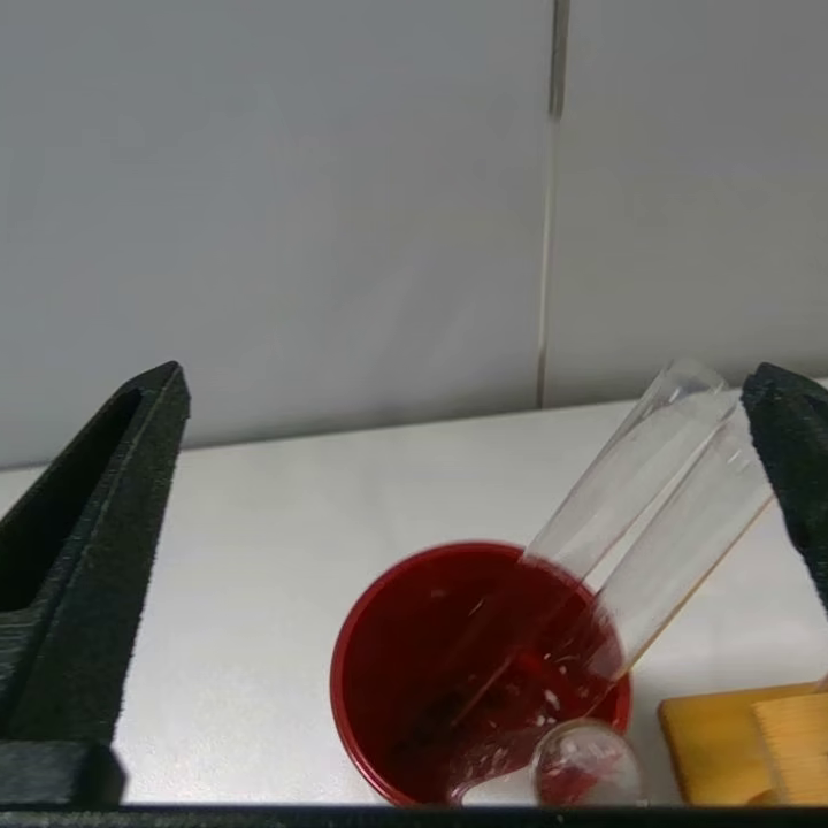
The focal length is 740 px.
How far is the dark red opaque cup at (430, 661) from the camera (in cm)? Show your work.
True size ≈ 7.7 cm
Opposite edges: (353, 761), (520, 548)
Size in pixels = √((520 - 353)² + (761 - 548)²) = 271 px
Depth = focal length · true size / size in pixels = 740 · 7.7 / 271 = 21.0 cm
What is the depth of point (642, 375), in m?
0.38
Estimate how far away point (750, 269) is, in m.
0.33
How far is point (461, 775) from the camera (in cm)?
22.2
